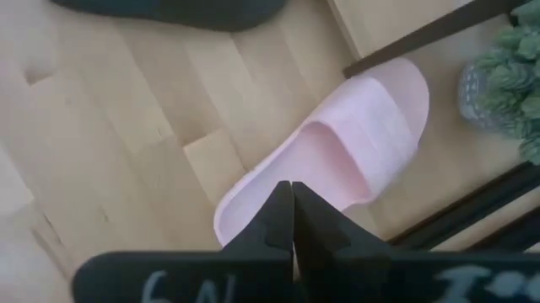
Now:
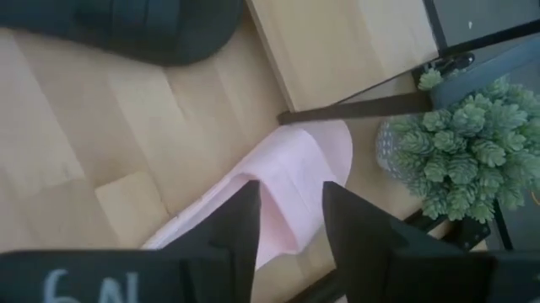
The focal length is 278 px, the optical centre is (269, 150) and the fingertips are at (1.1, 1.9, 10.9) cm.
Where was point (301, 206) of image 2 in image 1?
[373, 152]
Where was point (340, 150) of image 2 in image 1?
[413, 95]
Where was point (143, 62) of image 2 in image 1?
[213, 31]
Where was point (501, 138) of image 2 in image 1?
out of view
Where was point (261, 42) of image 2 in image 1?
out of view
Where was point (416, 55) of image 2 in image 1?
out of view
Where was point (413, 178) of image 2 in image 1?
[508, 120]
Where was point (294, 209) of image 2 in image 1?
[365, 154]
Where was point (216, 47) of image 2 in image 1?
[278, 7]
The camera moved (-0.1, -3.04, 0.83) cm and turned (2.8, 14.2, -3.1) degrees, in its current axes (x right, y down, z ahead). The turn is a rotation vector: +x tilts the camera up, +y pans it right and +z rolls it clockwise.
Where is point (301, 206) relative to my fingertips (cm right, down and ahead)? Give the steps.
Match in image 1: (373, 152)
Lens distortion: small
Corrected for the turn = (373, 152) rotated by (-2.8, -14.2, 3.1) degrees = (299, 169)
Shift in y = 169 − 206 = -37 px
Pixels from centre = 169 − 150 = 19 px
Depth = (focal length × move down − pixels from centre × move ahead) ÷ shift = (278 × (-3.04) − 19 × 0.83) ÷ (-37) = (-845.12 − 15.77) ÷ (-37) = -860.89 ÷ (-37) = 23.3 cm
Right of the camera = (x − centre x) × depth ÷ focal length = (301 − 269) × 23.3 ÷ 278 = 2.7 cm
Down from the camera = (y − centre y) × depth ÷ focal length = (206 − 150) × 23.3 ÷ 278 = 4.7 cm
From the fingertips = (right, down, depth) − fingertips = (2.7, 4.7, 23.3) − (1.1, 1.9, 10.9) = (1.6, 2.8, 12.4) cm
If I closed now, would that point be between the fingertips? no
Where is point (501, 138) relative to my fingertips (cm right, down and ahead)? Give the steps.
Match in image 1: out of view, so can't triangulate
Depth ≈ 21.0 cm
Right of the camera ≈ 17.8 cm
Down from the camera ≈ -1.0 cm
From the fingertips = (right, down, depth) − fingertips = (17.8, -1.0, 21.0) − (1.1, 1.9, 10.9) = (16.7, -2.9, 10.1) cm
If I closed now, would that point be between the fingertips? no
